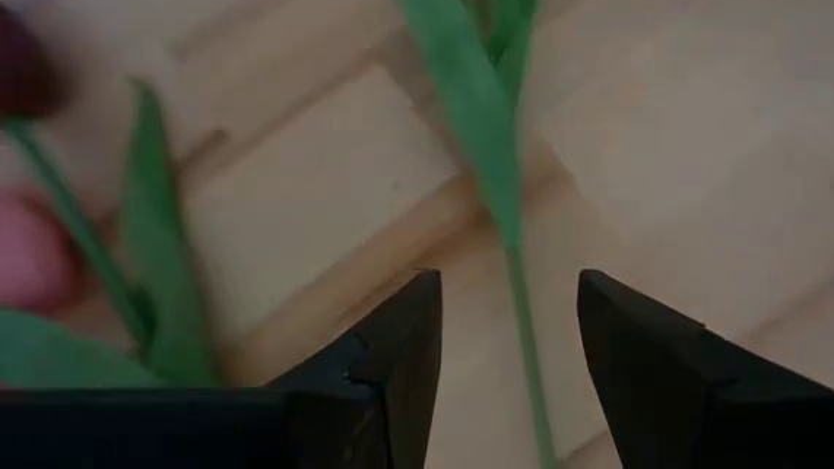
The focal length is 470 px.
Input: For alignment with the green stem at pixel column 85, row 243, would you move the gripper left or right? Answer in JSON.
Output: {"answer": "left"}
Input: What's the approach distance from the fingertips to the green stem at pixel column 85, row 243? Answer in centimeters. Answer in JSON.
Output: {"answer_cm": 3.2}
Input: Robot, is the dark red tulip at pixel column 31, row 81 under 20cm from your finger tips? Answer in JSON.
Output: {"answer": true}
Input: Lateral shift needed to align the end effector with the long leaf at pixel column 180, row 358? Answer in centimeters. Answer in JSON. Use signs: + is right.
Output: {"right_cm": -9.6}
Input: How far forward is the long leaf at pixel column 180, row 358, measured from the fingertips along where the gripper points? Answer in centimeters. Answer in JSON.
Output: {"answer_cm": 1.8}
